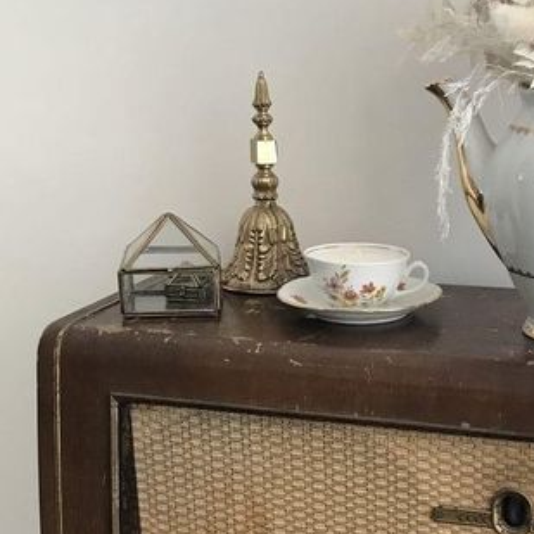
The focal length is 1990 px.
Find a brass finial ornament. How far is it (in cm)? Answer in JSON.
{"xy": [263, 218], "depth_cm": 170.5}
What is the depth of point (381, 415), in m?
1.516
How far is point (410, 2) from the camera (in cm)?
173.1
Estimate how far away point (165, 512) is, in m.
1.623
